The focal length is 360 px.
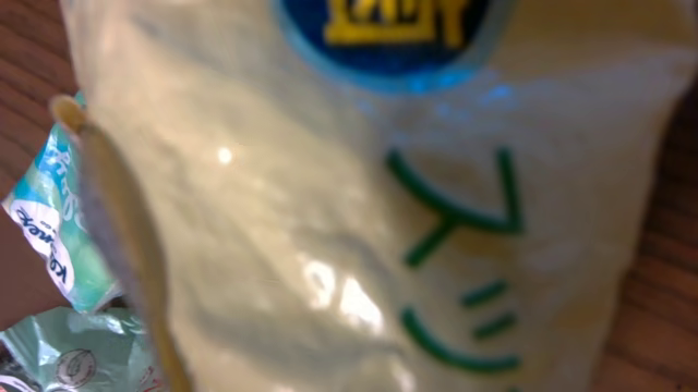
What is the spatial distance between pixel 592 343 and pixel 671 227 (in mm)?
41

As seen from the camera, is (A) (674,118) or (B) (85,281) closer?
(A) (674,118)

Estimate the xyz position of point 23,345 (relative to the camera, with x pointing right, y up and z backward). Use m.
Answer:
(-0.125, -0.059, -0.136)

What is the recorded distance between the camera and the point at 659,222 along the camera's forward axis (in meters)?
0.093

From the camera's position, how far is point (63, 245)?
0.113 metres

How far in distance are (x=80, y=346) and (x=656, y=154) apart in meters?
0.208

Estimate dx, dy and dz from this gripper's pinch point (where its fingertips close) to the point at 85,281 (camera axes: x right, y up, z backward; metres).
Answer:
(-0.086, 0.006, -0.021)

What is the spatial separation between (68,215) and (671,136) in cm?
17.1

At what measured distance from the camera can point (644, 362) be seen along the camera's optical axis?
0.343 ft

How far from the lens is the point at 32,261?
16.7cm

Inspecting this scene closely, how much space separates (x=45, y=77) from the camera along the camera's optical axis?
135mm

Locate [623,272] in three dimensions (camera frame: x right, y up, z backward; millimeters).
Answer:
(78, -22, -99)

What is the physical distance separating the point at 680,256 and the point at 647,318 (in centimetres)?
2.1

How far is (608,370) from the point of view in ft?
0.355

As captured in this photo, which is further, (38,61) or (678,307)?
(38,61)

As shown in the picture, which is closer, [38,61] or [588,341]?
[588,341]

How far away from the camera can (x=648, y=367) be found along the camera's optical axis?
4.12 inches

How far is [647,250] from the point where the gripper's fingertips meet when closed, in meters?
0.085

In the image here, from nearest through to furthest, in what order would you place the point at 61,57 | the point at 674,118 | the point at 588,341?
1. the point at 674,118
2. the point at 588,341
3. the point at 61,57

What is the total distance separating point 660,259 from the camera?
96 millimetres

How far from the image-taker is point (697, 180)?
0.290ft

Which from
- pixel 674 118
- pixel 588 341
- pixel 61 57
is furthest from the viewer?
pixel 61 57

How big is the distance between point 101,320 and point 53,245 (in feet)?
0.169

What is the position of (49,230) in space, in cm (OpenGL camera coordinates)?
(-9.5, -1.1, -11.2)

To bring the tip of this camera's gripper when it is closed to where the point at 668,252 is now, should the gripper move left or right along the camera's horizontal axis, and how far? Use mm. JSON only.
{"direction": "right", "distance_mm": 87}
